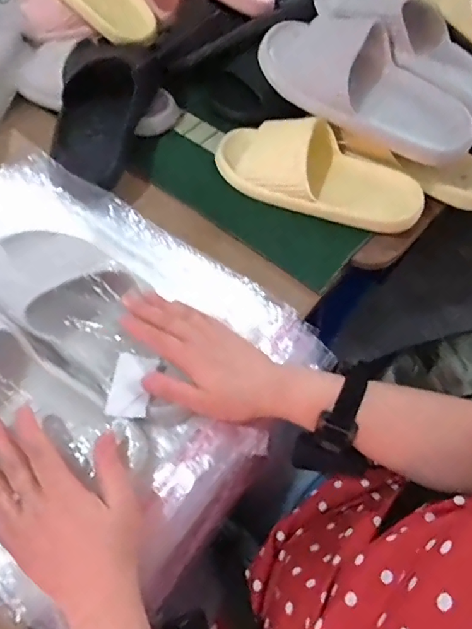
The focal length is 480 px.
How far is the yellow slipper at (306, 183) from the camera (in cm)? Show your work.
Edges: (220, 141), (424, 198)
Real size across the line of sight ≈ 26.0 cm
Size in pixels = √((424 - 220)² + (198 - 141)²) = 212 px
Distance from the camera = focal length × real size / size in pixels = 480 × 26.0 / 212 = 58.9 cm
